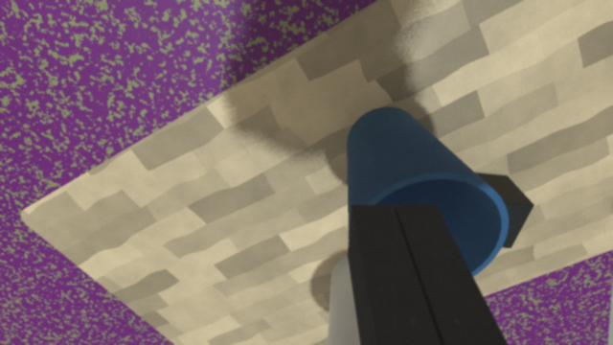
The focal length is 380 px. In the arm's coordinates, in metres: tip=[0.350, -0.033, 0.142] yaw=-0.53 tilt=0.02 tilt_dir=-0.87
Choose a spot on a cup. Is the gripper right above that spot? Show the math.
Cup: pixel (419, 156)
Where the gripper would land: (344, 92)
Gap right in the picture ~ 0.024 m
Gap up in the picture ~ -0.001 m
Picture right, in the arm's axes = (cos(yaw), sin(yaw)) = (cos(-0.53), sin(-0.53)) = (0.863, -0.506)
Picture up, in the arm's axes = (-sin(yaw), cos(yaw)) = (0.506, 0.863)
Move = gap right * picture right + gap up * picture up = 0.024 * (0.863, -0.506) + (-0.001) * (0.506, 0.863) = (0.020, -0.013) m
Goal = tip + move = (0.350, -0.033) + (0.020, -0.013) = (0.370, -0.046) m
Distance to move = sqrt(0.020**2 + (-0.013)**2) = 0.024 m
Lined up (within 0.02 m)? 0.024 >= 0.02, so no
